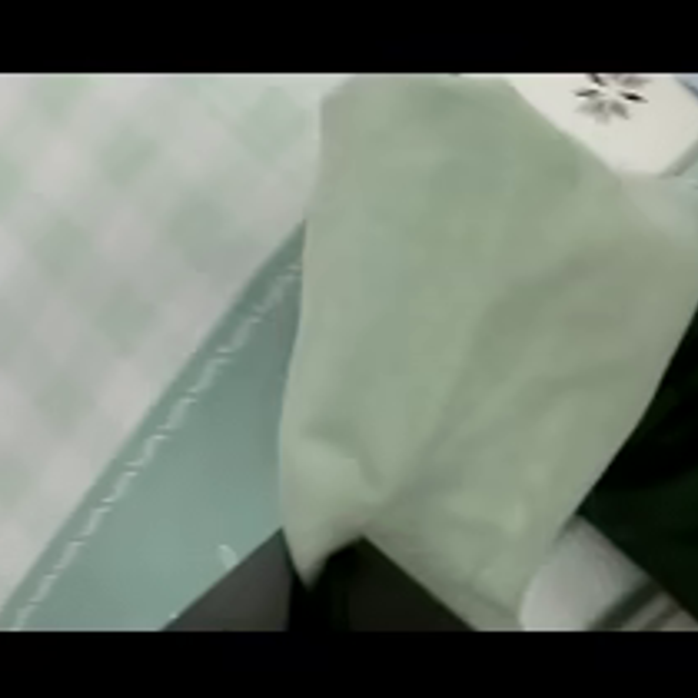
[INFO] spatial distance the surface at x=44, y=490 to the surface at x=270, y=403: 20 cm.
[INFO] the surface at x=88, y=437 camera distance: 55 cm.
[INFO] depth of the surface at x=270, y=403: 50 cm.
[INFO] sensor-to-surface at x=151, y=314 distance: 53 cm.
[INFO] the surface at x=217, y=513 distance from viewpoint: 51 cm.
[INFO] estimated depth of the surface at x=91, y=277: 55 cm.
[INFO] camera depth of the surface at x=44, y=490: 56 cm.
